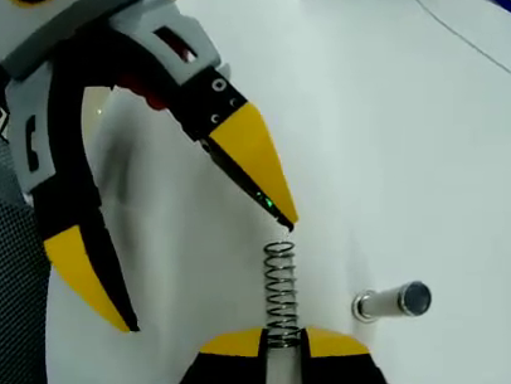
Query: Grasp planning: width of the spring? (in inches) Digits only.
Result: 0.6
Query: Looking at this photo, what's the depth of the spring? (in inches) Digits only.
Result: 5.4
